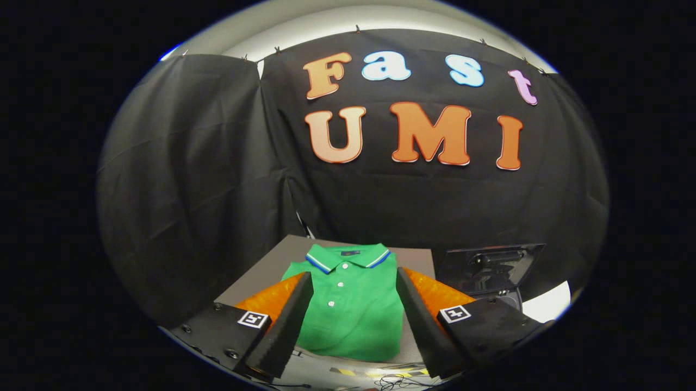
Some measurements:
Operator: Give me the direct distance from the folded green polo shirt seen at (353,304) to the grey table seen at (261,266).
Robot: 220 millimeters
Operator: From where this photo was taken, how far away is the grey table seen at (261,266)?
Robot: 330 millimeters
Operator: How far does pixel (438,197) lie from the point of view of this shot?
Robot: 833 millimeters
